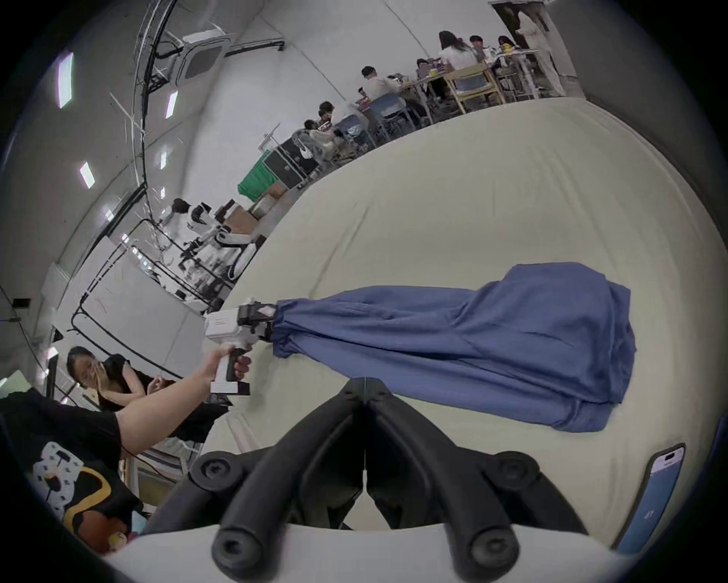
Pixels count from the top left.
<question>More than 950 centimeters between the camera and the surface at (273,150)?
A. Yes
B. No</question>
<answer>B.</answer>
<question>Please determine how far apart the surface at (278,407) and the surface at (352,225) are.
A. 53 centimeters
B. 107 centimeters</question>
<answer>A.</answer>
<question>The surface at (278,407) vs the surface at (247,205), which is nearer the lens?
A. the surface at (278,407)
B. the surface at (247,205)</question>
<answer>A.</answer>
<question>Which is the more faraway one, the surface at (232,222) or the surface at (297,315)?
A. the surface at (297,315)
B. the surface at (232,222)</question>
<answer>B.</answer>
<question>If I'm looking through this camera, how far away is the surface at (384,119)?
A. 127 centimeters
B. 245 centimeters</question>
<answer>B.</answer>
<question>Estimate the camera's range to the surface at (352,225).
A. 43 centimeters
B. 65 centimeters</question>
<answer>B.</answer>
